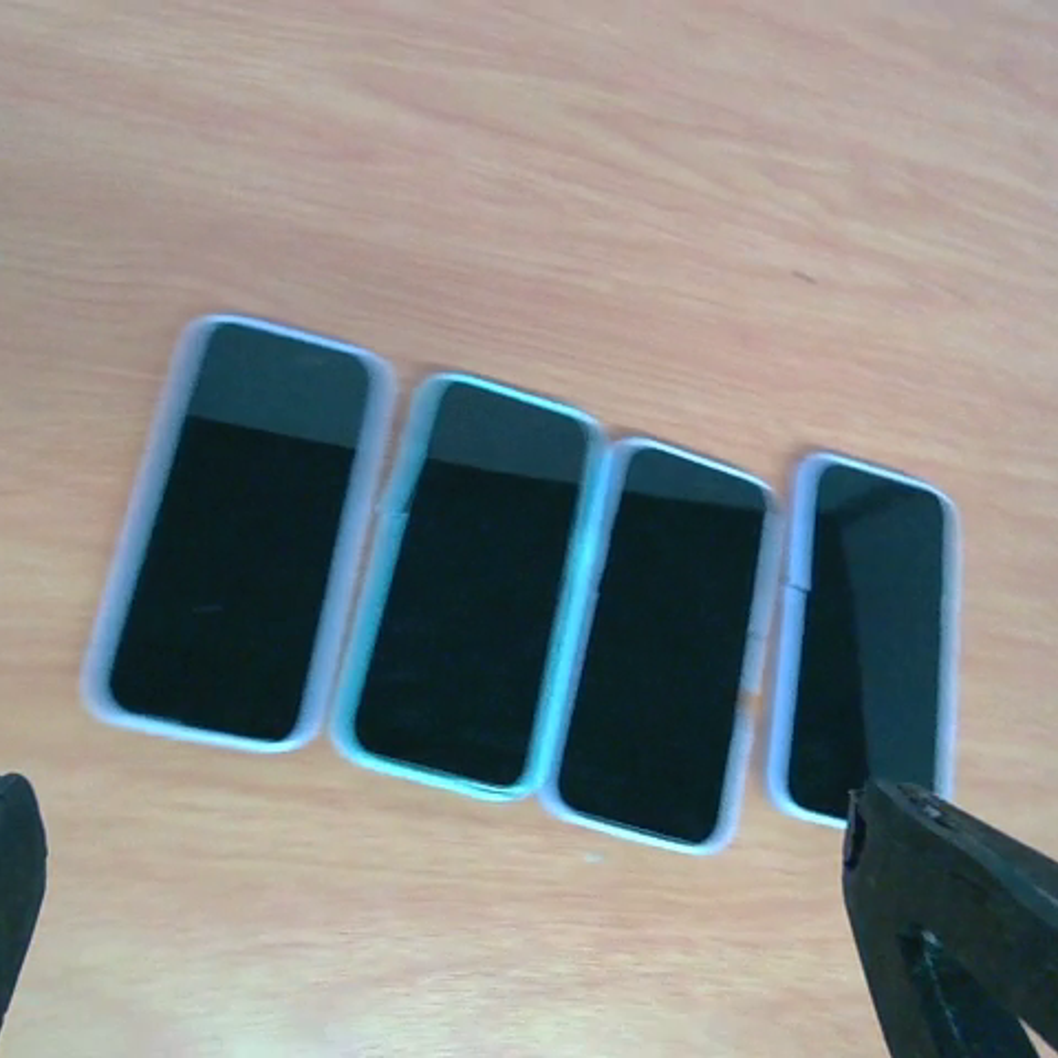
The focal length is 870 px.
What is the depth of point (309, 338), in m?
0.334
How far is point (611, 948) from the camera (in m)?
0.307
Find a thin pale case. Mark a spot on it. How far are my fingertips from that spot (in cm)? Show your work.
Where the fingertips would meet: at (444, 828), depth ≈ 9.5 cm
Thin pale case: at (285, 338), depth ≈ 32.9 cm
Forward = object depth - fingertip depth = 32.9 - 9.5 = 23.4 cm
Right of the fingertips ≈ -5.9 cm
Down from the fingertips ≈ -10.4 cm
Straight-line distance = √(forward² + right² + down²) = √(23.4² + (-5.9)² + (-10.4)²) = 26.3 cm
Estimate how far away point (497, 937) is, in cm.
29.9
